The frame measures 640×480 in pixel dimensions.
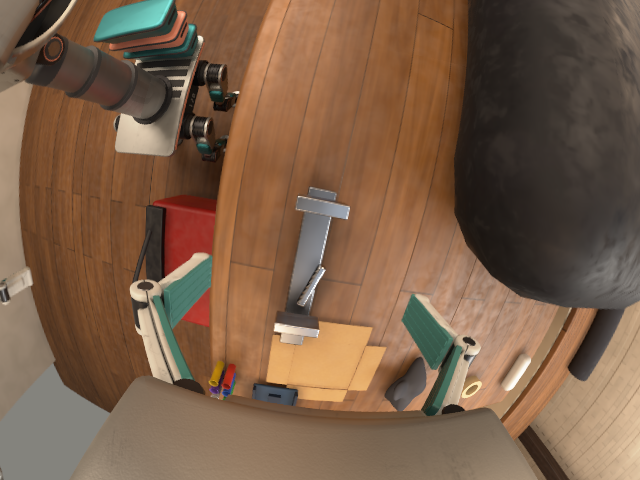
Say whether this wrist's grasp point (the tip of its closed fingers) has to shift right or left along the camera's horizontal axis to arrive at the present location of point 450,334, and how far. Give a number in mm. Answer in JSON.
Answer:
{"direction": "right", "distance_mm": 82}

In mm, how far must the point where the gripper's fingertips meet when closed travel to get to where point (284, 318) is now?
337

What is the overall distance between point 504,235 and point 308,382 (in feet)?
1.998

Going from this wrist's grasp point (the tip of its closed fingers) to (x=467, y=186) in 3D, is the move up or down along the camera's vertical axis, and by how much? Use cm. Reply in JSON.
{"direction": "up", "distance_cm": 12.1}

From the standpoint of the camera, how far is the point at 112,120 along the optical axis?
1.100 meters

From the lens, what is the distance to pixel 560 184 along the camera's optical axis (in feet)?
0.591

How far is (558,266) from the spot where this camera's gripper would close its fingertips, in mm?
306

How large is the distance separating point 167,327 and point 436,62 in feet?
2.155

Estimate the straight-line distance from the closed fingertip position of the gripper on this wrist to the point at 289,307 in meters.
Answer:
0.368

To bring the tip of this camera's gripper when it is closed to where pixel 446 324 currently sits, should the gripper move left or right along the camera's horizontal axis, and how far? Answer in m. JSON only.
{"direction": "right", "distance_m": 0.082}

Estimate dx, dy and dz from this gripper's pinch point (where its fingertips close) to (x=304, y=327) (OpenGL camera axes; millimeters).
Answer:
(-25, -135, -292)

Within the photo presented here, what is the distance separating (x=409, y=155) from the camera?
1.587ft

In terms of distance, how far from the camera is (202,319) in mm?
1127

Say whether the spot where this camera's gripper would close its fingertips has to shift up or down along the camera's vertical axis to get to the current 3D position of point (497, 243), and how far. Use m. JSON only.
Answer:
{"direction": "up", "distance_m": 0.031}

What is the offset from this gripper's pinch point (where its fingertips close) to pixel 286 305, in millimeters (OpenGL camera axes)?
(-66, -104, -346)

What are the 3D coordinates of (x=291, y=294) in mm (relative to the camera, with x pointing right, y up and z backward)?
(-60, -114, -507)

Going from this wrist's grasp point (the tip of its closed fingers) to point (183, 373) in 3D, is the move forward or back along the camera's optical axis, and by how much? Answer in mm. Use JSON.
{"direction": "back", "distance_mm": 106}

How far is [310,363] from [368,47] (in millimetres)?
779

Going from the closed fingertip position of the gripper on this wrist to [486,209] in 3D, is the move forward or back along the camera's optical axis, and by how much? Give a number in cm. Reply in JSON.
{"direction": "forward", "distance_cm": 12.1}

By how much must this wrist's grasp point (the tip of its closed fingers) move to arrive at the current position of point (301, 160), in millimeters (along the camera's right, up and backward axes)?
(-31, 195, -305)
